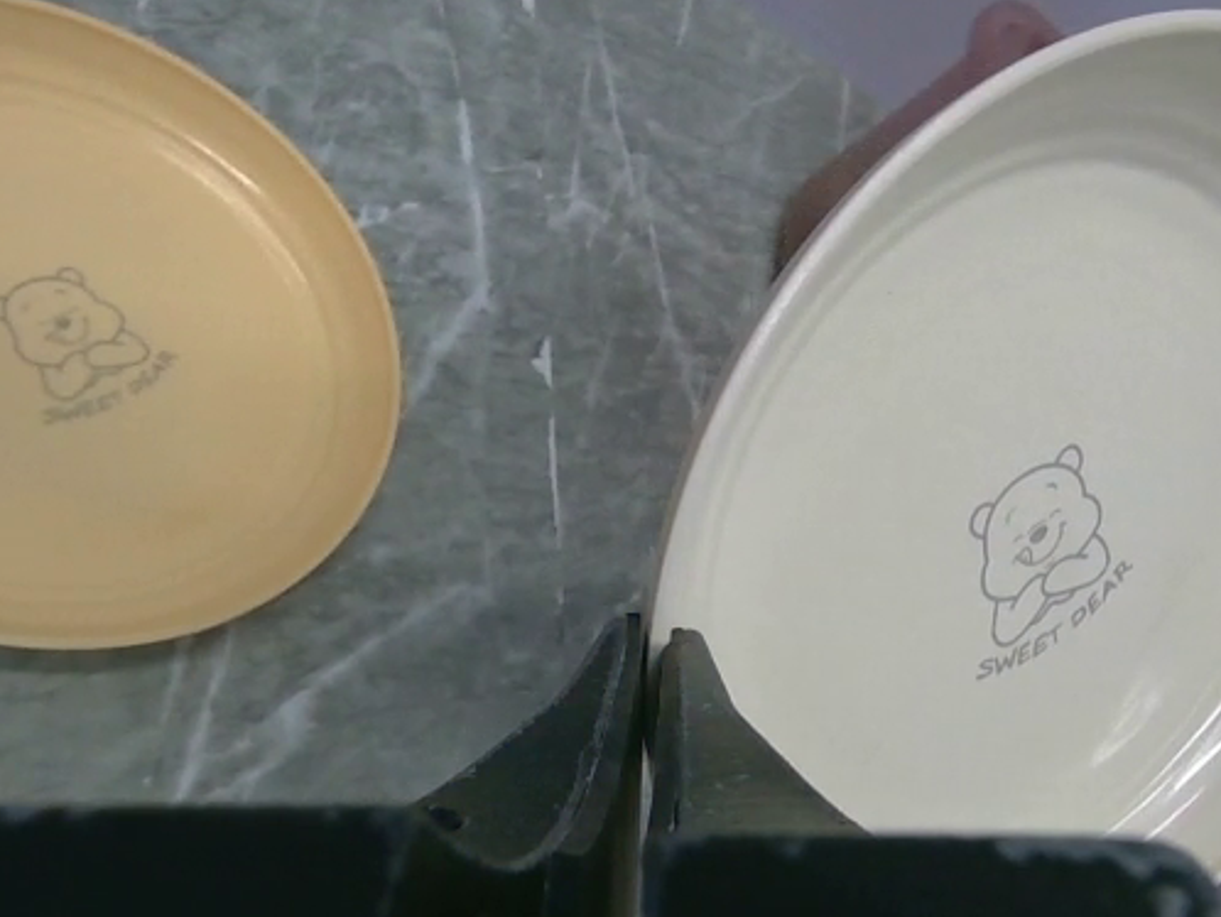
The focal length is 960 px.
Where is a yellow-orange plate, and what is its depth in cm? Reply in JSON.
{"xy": [114, 356], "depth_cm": 30.3}
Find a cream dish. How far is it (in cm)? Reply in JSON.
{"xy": [1070, 430], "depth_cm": 19.0}
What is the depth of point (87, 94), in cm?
30.5
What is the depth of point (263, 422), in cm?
33.1
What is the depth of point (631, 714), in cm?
10.7
